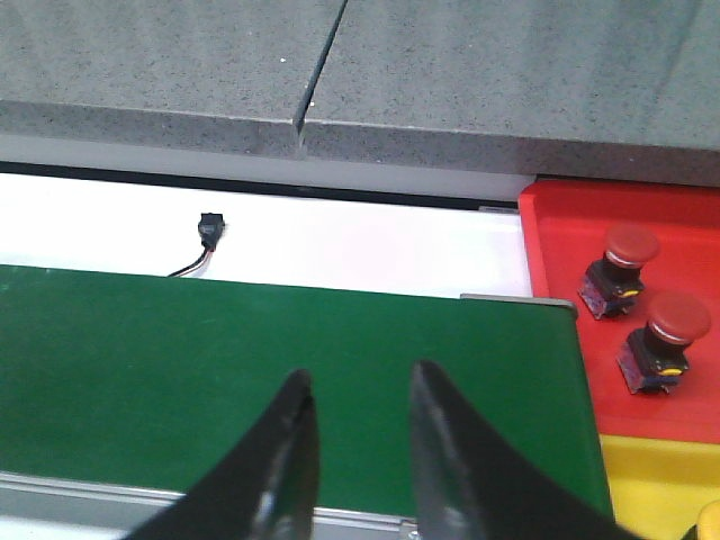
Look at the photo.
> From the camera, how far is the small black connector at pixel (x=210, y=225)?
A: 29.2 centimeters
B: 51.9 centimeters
B: 51.9 centimeters
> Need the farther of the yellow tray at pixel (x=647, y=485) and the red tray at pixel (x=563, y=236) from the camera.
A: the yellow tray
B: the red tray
B: the red tray
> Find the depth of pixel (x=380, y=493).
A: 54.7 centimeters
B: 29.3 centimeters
B: 29.3 centimeters
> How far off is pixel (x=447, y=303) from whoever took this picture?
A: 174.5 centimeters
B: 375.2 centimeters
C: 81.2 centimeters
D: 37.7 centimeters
D: 37.7 centimeters
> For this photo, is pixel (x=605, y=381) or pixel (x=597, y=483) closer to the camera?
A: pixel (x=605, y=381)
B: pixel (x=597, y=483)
B: pixel (x=597, y=483)
